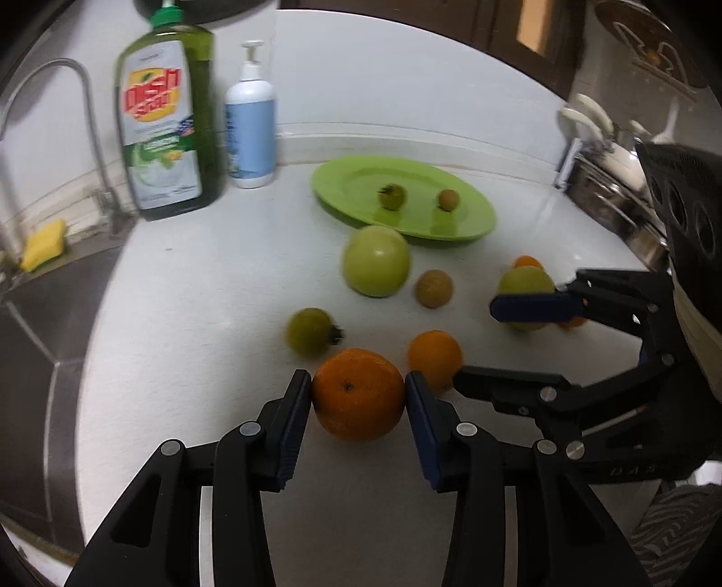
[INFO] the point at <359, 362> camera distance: 11.4 centimetres
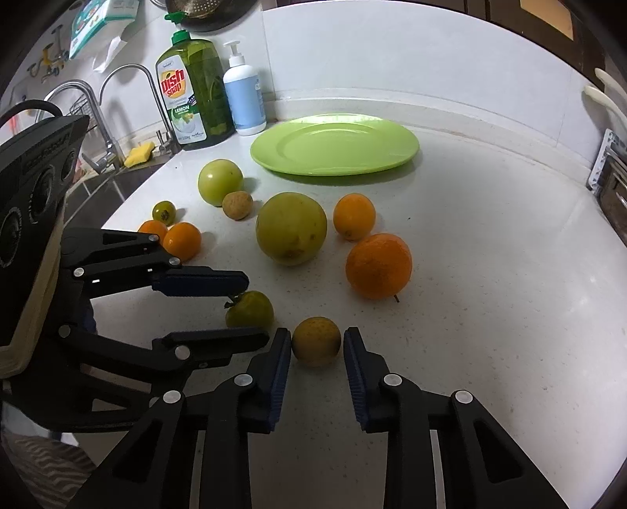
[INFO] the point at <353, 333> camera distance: 11.1 centimetres
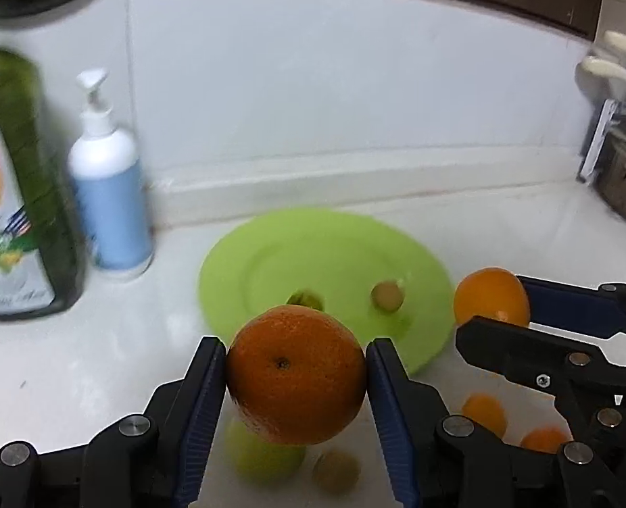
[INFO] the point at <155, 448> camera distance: 7.4 centimetres
